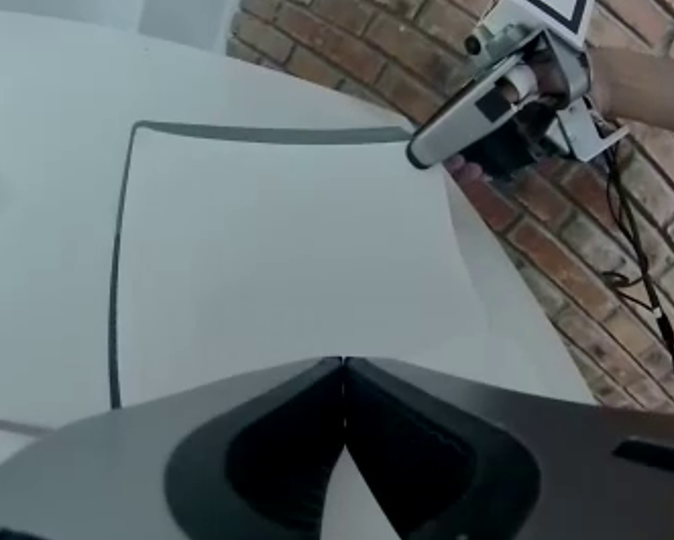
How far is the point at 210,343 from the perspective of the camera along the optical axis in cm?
13.1

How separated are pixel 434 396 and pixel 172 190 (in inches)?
6.58

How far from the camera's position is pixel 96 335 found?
0.110 m

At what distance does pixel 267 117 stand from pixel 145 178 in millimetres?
139

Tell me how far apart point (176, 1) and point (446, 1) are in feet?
1.550

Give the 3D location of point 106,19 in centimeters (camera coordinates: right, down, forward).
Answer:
(-42.0, -41.4, 35.4)

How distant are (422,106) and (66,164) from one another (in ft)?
1.469

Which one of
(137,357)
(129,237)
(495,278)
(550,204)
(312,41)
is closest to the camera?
(137,357)

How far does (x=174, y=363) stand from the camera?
0.119 m

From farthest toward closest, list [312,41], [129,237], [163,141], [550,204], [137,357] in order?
1. [312,41]
2. [550,204]
3. [163,141]
4. [129,237]
5. [137,357]

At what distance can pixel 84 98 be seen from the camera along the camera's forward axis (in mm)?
167

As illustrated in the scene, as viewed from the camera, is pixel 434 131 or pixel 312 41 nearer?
pixel 434 131

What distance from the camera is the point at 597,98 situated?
0.188m

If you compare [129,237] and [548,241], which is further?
[548,241]

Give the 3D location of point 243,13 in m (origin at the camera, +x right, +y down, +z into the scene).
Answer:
(-0.199, -0.505, 0.469)

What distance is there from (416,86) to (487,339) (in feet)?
1.256

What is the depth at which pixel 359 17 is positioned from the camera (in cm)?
38.1

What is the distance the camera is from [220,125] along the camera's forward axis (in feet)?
0.719

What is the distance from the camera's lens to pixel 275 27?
1.498 feet

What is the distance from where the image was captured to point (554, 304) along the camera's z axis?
473 millimetres

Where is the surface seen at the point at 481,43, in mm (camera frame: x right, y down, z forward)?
(121, -184, 194)

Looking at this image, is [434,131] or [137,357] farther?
[434,131]

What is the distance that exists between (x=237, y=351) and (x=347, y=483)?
7.4 cm
